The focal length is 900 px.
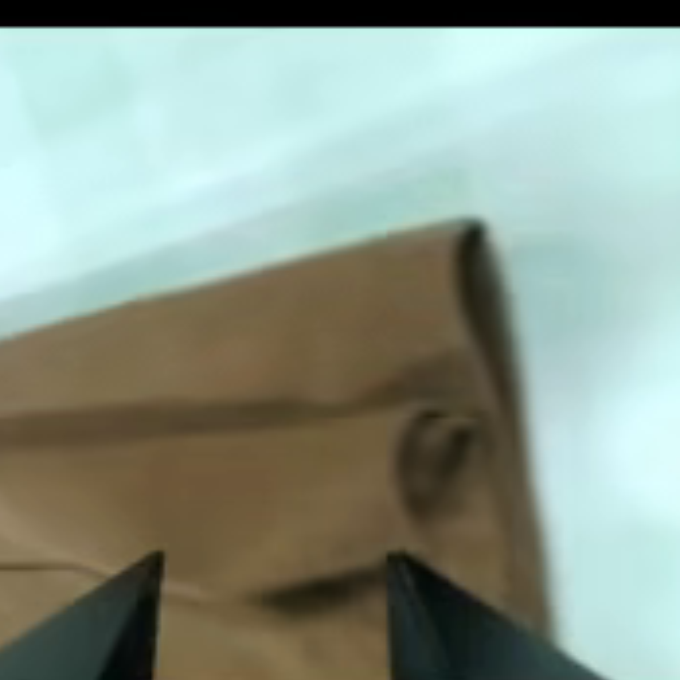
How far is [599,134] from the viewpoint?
0.174 meters

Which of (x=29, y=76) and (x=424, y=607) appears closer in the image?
(x=424, y=607)

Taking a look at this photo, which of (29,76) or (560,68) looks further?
(29,76)

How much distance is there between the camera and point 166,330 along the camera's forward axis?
23.9cm

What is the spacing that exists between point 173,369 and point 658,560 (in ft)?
0.412

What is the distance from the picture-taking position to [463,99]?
0.184 m

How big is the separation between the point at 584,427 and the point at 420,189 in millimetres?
61

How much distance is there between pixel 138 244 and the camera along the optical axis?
24.0 centimetres

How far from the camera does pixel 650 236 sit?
0.175 m

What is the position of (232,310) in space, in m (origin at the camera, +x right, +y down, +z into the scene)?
(-0.027, -0.007, 0.228)

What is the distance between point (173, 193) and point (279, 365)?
5.2 cm

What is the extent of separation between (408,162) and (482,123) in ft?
0.059

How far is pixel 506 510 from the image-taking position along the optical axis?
8.14 inches

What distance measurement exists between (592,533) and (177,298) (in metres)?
0.117

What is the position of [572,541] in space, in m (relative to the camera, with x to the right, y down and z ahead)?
(0.052, 0.045, 0.203)

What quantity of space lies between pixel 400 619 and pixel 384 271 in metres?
0.076

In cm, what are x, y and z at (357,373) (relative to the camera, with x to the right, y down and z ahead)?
(0.4, 0.8, 21.4)

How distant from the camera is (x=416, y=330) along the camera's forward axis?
0.666 ft

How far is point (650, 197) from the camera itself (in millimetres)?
172

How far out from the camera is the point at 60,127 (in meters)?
0.242
